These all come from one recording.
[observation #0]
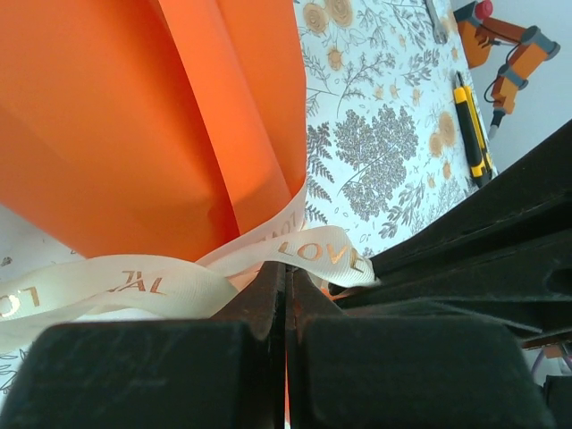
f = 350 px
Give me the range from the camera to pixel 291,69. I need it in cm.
approx. 19.2 centimeters
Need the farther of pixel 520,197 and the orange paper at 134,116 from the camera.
the orange paper at 134,116
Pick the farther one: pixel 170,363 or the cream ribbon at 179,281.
the cream ribbon at 179,281
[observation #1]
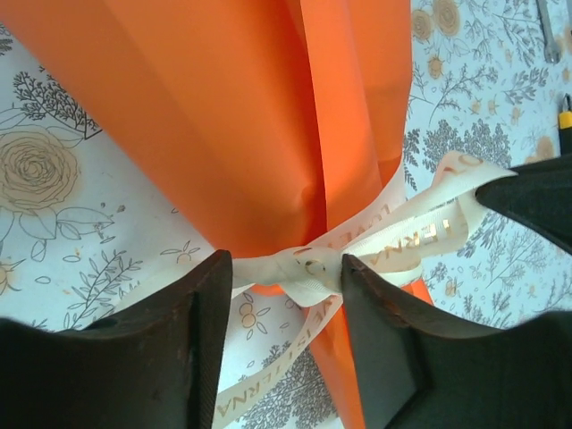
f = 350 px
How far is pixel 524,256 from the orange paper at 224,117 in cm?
approx. 40.2 centimeters
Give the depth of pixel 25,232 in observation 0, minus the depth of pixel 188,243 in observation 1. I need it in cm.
-3.6 centimeters
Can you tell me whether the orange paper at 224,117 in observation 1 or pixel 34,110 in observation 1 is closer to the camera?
the orange paper at 224,117 in observation 1
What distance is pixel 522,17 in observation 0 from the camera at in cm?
approx. 50.1 centimeters
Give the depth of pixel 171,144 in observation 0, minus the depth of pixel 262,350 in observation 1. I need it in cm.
-8.8 centimeters
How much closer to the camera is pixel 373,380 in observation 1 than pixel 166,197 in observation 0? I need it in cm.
5.1 centimeters
